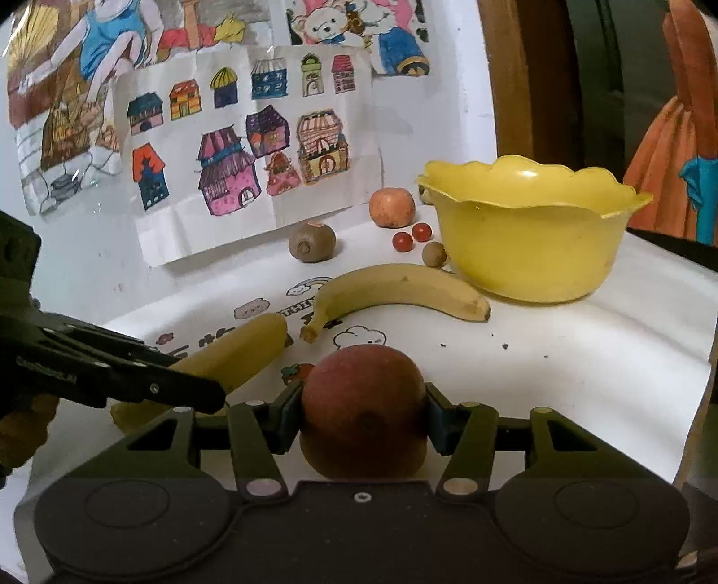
Estimate, in the real 3D scene, the distance from the spot at (x=242, y=57) to the spot at (x=172, y=428). I need it in inches.
17.3 inches.
From the spot at (x=524, y=519), how far is the spot at (x=581, y=143)? I need it in inches.
31.6 inches.
How far does the spot at (x=415, y=107) sit from the spot at (x=458, y=394)? I need it in inches.
19.5 inches.
Distance of the spot at (x=524, y=519) from the lens? I need it in inches.
1.7 inches.
When you look at this picture and think about how far things are from the camera, which would you say is nearer, the spot at (x=508, y=126) or the spot at (x=458, y=394)?
The spot at (x=458, y=394).
